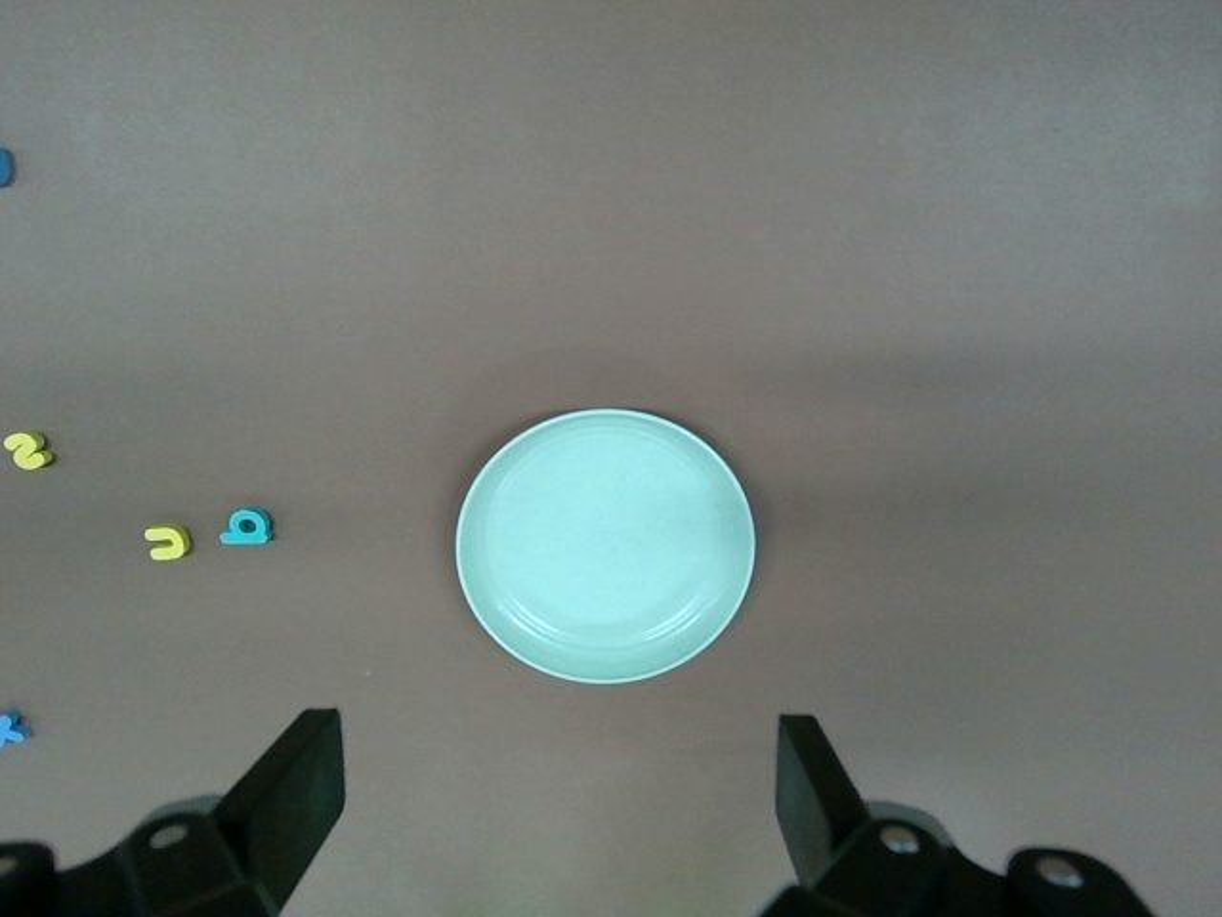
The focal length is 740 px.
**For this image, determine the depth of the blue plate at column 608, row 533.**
50.9 centimeters

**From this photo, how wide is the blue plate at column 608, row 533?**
19.7 centimeters

